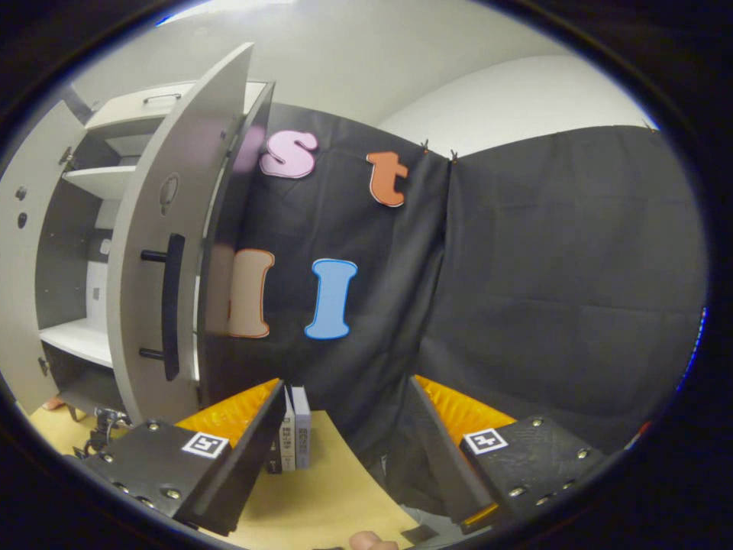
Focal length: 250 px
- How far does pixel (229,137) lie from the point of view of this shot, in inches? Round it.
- 13 in from the camera.
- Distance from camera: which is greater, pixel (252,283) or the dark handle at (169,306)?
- The more distant is pixel (252,283).
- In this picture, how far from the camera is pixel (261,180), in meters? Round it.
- Approximately 0.70 m.
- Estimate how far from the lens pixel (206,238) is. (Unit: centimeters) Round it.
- That's 35 cm.
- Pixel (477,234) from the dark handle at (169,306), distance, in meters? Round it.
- Estimated: 0.98 m.
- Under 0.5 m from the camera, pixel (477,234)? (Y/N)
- N.
